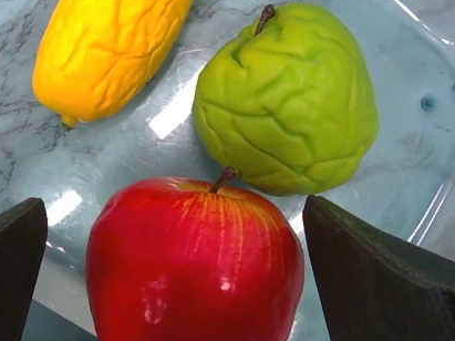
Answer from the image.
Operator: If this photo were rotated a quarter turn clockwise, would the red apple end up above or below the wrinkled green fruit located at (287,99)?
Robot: above
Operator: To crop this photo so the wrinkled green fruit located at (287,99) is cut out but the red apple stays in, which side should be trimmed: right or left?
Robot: right
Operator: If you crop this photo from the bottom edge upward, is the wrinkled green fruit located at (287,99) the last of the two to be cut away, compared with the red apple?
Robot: yes
